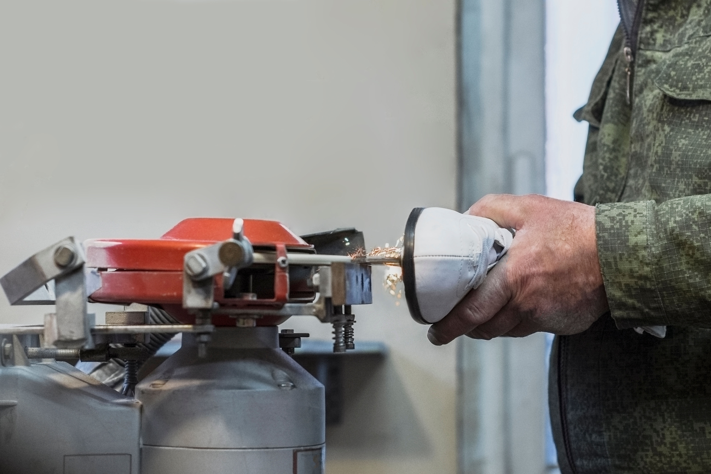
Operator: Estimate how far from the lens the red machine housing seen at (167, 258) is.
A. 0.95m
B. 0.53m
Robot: A. 0.95m
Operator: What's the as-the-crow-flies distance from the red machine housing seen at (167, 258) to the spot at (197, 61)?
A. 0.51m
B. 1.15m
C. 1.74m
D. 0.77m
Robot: A. 0.51m
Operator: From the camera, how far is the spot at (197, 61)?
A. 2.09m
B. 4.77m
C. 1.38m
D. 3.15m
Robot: C. 1.38m
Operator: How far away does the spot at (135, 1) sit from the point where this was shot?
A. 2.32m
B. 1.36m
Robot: B. 1.36m
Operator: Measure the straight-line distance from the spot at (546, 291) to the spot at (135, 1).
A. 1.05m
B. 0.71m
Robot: B. 0.71m
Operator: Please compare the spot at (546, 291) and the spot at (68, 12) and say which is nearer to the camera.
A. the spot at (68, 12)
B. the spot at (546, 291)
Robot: B. the spot at (546, 291)
